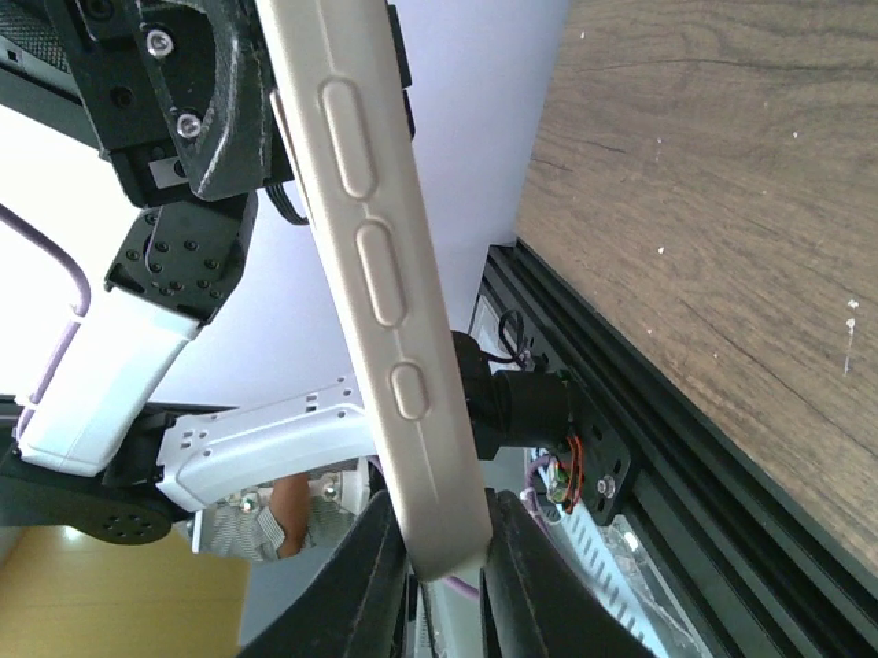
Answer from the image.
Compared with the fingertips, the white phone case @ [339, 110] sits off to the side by 13 mm to the left.
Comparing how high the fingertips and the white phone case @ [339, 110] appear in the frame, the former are lower.
